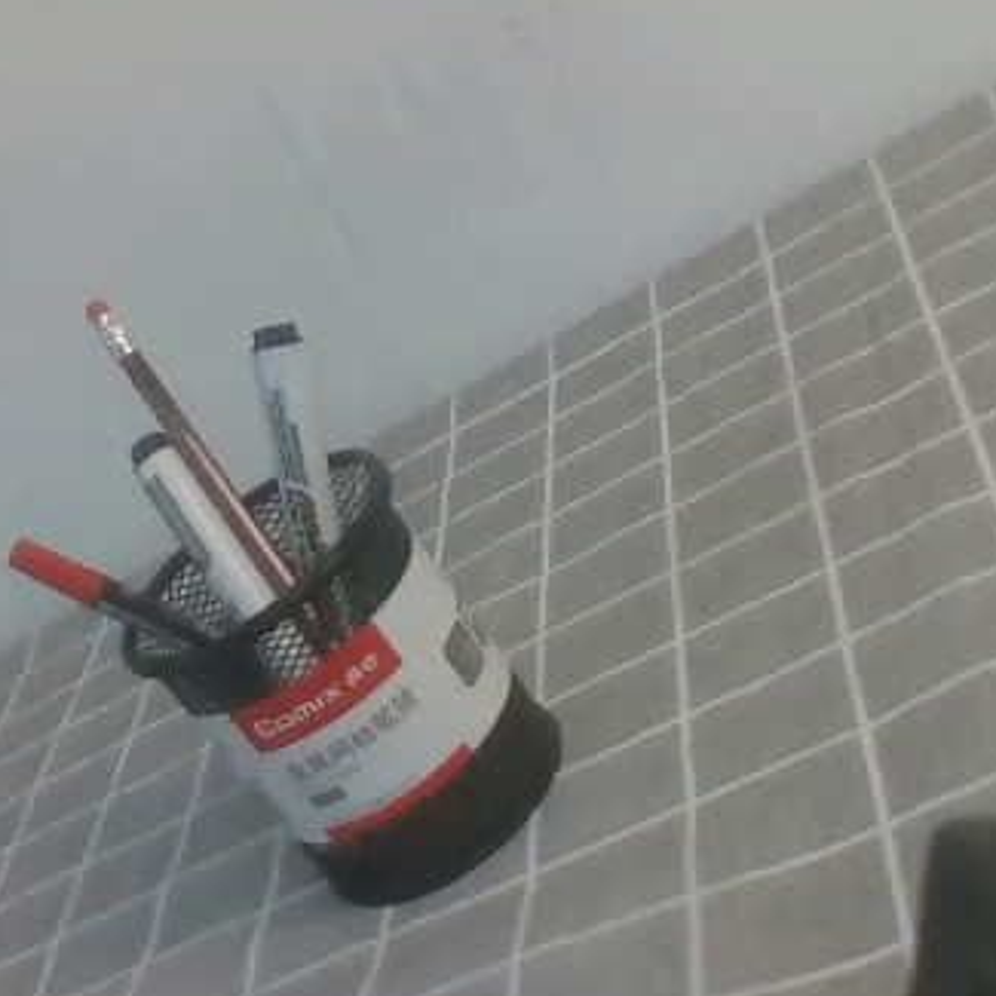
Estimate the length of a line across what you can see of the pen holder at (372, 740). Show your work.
True size ≈ 7.6 cm
Opposite edges: (240, 767), (464, 617)
Size in the image = √((464 − 240)² + (767 − 617)²) = 270 px
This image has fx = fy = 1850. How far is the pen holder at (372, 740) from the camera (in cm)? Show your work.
Depth = focal length × true size ÷ size in the image = 1850 × 7.6 ÷ 270 = 52.1 cm
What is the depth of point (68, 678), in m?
0.853
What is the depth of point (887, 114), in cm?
75.2
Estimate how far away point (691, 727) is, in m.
0.514
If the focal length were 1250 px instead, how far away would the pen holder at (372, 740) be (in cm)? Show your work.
Depth = focal length × true size ÷ size in the image = 1250 × 7.6 ÷ 270 = 35.2 cm
